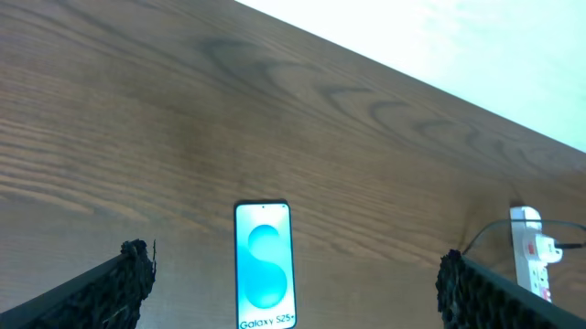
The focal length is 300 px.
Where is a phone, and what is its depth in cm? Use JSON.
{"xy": [263, 241], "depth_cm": 38.0}
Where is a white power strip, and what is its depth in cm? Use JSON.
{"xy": [532, 280], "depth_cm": 53.9}
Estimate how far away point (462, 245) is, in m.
0.53
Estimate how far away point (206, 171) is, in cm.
38.1
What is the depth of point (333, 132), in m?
0.47
